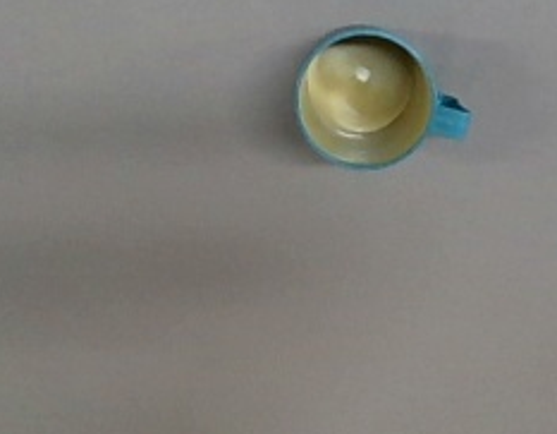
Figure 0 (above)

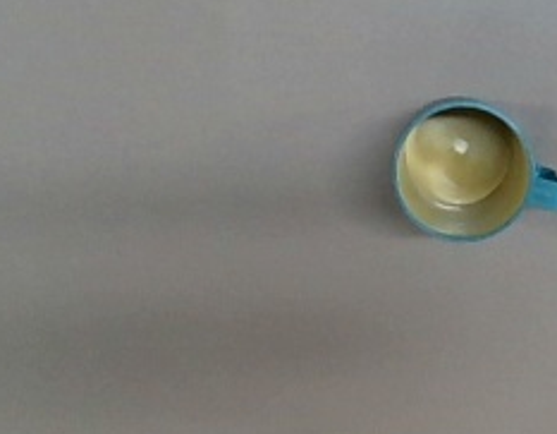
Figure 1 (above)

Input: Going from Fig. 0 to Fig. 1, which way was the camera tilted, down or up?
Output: Up.
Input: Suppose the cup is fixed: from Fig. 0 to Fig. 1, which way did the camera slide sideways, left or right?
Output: Left.
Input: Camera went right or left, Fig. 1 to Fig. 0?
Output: Right.
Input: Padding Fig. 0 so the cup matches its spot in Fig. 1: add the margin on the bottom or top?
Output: Top.
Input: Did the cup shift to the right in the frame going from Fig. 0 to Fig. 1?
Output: Yes.
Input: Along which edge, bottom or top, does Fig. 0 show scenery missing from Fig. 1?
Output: Bottom.
